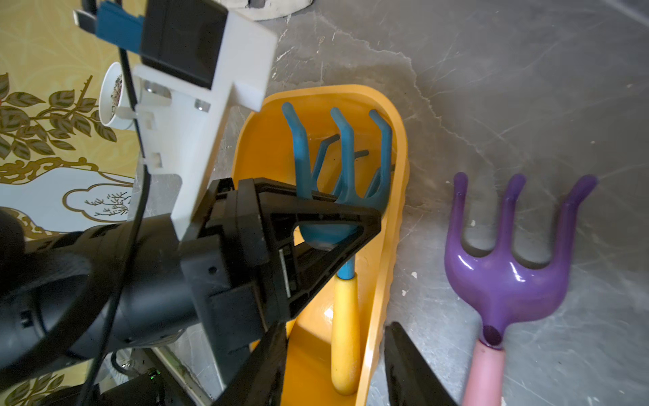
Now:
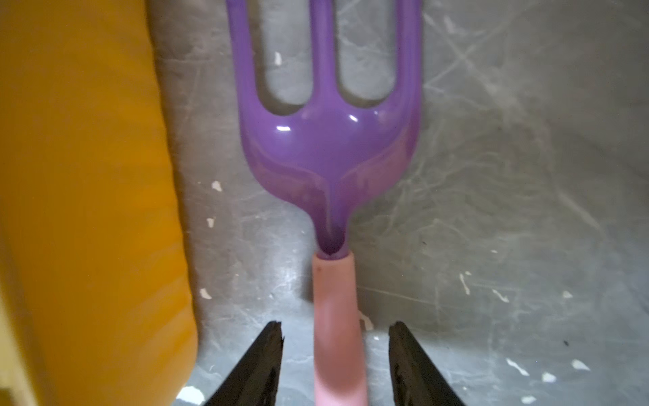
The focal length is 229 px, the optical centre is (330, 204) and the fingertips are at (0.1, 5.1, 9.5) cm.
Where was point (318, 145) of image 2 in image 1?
[493, 279]
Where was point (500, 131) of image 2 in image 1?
[632, 310]
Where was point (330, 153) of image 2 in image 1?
[500, 286]
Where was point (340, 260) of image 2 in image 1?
[496, 351]
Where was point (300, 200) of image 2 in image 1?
[475, 305]
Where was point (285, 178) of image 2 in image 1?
[467, 289]
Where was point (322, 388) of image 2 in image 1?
out of view
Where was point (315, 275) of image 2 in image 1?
[477, 353]
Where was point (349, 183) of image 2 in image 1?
[509, 306]
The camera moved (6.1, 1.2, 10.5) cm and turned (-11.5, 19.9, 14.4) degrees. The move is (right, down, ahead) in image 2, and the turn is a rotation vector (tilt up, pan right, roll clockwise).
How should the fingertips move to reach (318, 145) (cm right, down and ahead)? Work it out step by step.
In image 1: (493, 279)
Lens distortion: small
Corrected for the turn = (493, 279) rotated by (11.5, -19.9, -14.4) degrees = (397, 197)
Shift in x = 397 − 318 = 79 px
Pixels from centre = 397 − 330 = 67 px
Depth = (focal length × move right − pixels from centre × move ahead) ÷ shift = (229 × 6.1 − 67 × 10.5) ÷ 79 = (1396.9 − 703.5) ÷ 79 = 693.4 ÷ 79 = 8.8 cm
Right of the camera ≈ -0.5 cm
Down from the camera ≈ -2.1 cm
Offset = (right, down, depth) − fingertips = (-0.5, -2.1, 8.8) − (0.1, 5.1, 9.5) = (-0.6, -7.2, -0.7) cm
Would the fingertips close on that exact spot? no
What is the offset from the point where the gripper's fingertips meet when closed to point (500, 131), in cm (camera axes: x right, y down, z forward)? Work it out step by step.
In image 1: (632, 310)
Lens distortion: small, but non-square pixels can throw off triangulation
Depth ≈ 8.6 cm
Right of the camera ≈ 6.4 cm
Down from the camera ≈ -2.5 cm
Offset = (right, down, depth) − fingertips = (6.4, -2.5, 8.6) − (0.1, 5.1, 9.5) = (6.3, -7.6, -0.9) cm
Would the fingertips close on that exact spot? no
